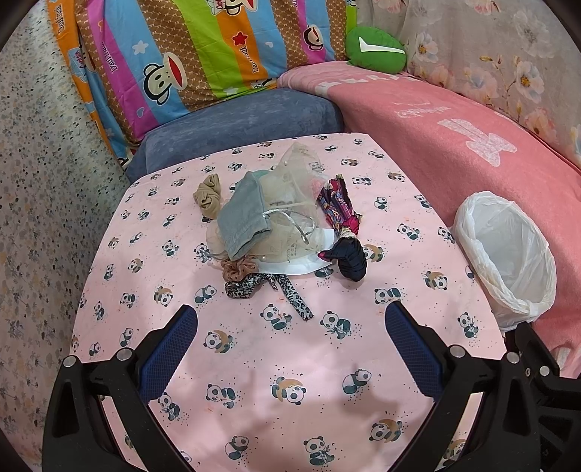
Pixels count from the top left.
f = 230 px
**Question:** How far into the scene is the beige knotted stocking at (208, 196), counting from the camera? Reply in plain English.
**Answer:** 0.362 metres, roughly.

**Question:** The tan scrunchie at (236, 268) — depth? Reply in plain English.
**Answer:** The tan scrunchie at (236, 268) sits about 0.290 metres away.

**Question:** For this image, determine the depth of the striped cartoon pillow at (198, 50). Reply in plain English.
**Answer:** Depth: 0.652 metres.

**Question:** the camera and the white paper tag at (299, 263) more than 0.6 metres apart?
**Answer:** No.

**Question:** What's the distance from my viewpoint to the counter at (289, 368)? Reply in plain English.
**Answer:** Close to 0.222 metres.

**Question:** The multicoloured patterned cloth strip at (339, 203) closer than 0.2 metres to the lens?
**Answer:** No.

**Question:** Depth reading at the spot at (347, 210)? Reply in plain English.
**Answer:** Depth: 0.335 metres.

